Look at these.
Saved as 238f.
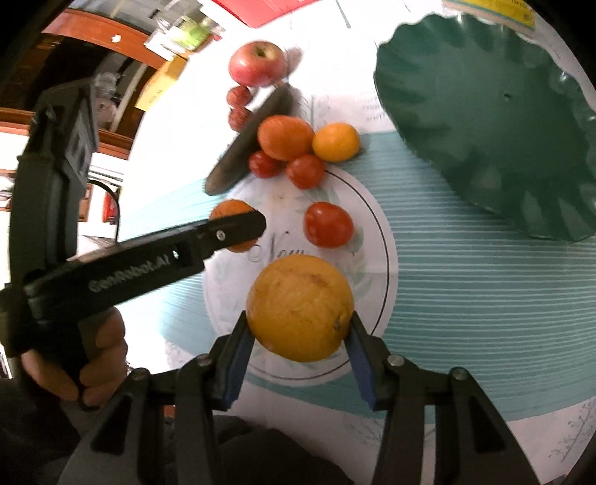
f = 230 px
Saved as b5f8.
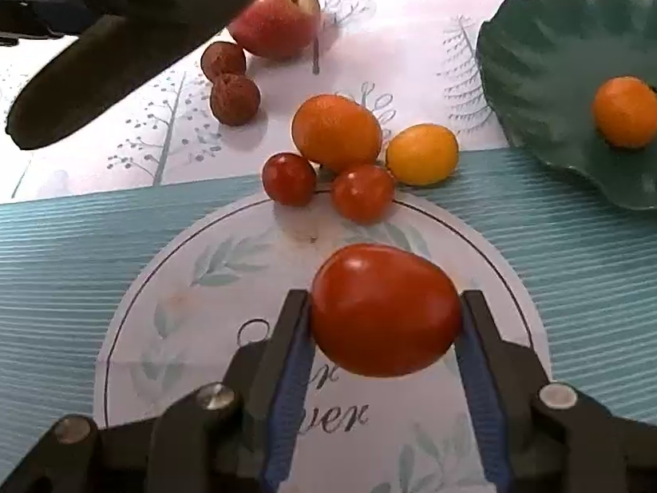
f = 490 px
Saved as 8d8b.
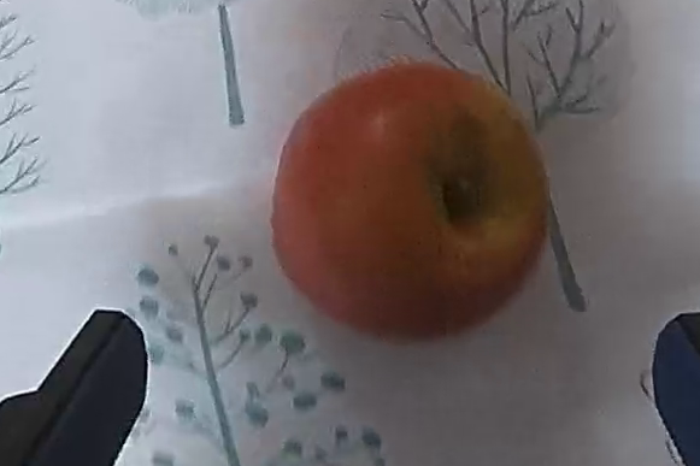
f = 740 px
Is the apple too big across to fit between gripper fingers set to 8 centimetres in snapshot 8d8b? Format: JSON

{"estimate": false}

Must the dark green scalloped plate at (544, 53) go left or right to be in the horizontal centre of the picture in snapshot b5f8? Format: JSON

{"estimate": "left"}

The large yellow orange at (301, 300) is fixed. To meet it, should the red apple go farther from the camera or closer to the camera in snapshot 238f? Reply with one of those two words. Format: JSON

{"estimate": "closer"}

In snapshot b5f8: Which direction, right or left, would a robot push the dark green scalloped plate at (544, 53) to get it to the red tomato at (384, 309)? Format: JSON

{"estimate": "left"}

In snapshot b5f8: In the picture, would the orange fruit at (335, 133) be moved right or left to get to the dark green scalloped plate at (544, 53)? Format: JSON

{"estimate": "right"}

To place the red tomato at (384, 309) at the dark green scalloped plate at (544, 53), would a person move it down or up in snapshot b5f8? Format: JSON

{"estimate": "up"}

